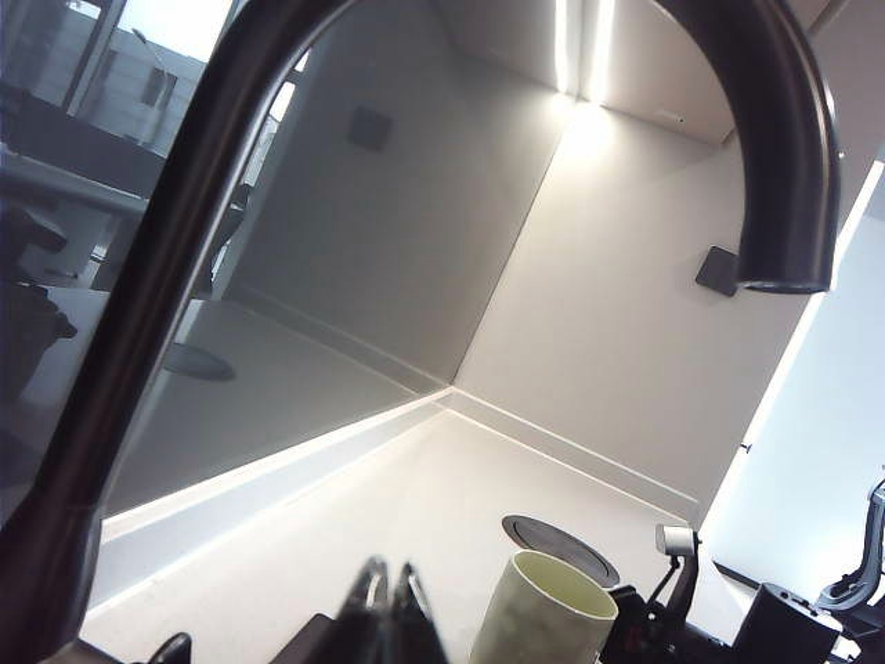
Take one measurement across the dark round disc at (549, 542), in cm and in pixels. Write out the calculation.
Actual size ~ 16.5 cm
Edges: (503, 519), (618, 576)
Size in pixels = sqrt((618 - 503)**2 + (576 - 519)**2) = 128 px
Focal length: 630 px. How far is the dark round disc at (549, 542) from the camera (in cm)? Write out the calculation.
Distance from the camera = focal length * actual size / size in pixels = 630 * 16.5 / 128 = 81.2 cm
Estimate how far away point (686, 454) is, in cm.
131.8
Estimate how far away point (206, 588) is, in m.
0.447
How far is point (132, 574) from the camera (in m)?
0.409
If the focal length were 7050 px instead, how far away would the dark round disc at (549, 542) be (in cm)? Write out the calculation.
Distance from the camera = focal length * actual size / size in pixels = 7050 * 16.5 / 128 = 908.8 cm
